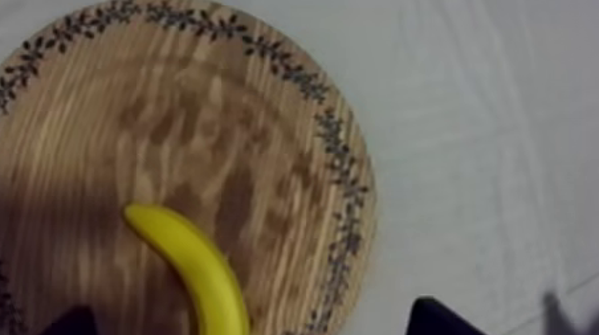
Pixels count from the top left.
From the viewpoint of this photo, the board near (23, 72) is 36.9 cm away.
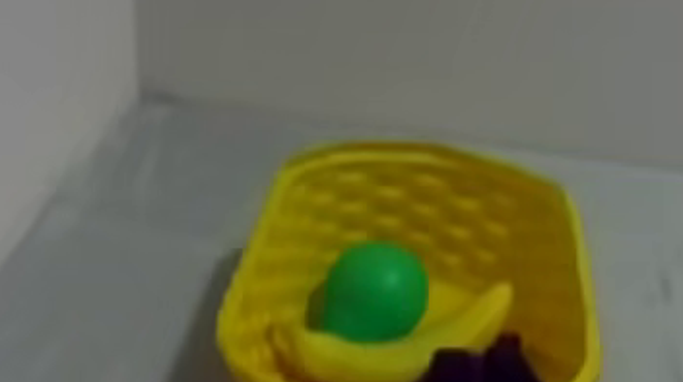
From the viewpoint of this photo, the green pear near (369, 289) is 45.3 cm away.
